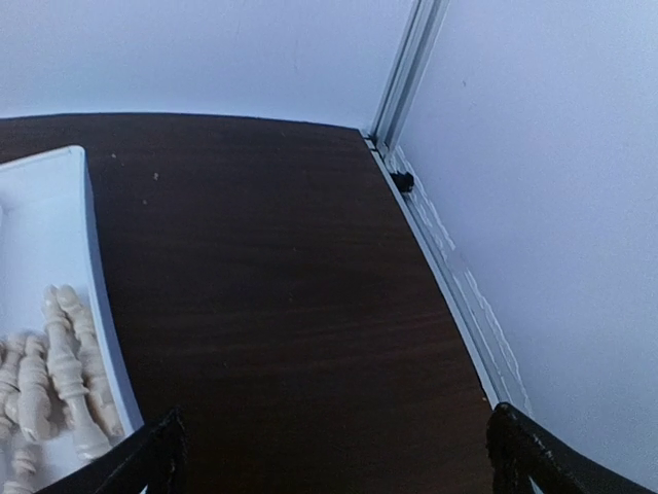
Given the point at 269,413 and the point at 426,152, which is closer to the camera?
the point at 269,413

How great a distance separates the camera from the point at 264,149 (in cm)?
33.7

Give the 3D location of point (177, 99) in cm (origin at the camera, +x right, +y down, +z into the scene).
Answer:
(-19.4, -17.8, 37.6)

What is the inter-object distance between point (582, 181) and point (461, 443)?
0.613 feet

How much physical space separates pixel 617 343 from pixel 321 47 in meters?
0.411

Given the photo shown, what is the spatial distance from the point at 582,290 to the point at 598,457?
4.61 inches

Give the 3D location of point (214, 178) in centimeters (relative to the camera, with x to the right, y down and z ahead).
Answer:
(-10.3, -5.6, 28.6)

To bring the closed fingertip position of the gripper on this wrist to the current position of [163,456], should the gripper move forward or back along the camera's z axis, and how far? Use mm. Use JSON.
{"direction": "back", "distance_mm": 17}

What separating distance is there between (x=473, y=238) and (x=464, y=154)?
0.086m

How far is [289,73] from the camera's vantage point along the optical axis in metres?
0.388

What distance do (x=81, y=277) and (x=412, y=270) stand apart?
234 mm

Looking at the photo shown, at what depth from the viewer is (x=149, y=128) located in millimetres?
322

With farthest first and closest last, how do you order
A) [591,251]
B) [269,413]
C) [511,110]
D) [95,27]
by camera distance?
[95,27], [511,110], [591,251], [269,413]

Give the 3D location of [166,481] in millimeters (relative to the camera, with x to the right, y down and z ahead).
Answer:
(-48, 67, 75)

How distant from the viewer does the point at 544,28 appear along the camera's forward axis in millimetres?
212

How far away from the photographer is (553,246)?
0.728ft

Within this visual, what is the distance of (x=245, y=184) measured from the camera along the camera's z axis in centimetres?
28.8

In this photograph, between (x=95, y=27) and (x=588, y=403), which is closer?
(x=588, y=403)

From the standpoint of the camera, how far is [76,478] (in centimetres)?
4.8

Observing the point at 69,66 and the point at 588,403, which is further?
the point at 69,66

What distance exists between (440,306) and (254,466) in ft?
0.544

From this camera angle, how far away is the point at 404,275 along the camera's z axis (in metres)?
0.256

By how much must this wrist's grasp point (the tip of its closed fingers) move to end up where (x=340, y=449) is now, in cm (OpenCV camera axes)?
(0.2, 4.8, 6.2)

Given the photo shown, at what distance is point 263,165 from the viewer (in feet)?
1.040

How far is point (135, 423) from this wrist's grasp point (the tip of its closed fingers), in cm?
8.9

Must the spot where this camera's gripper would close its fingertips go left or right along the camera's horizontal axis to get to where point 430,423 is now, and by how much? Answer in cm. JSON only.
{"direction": "right", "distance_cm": 5.2}

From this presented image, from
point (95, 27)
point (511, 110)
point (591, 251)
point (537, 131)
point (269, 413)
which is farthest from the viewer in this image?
point (95, 27)
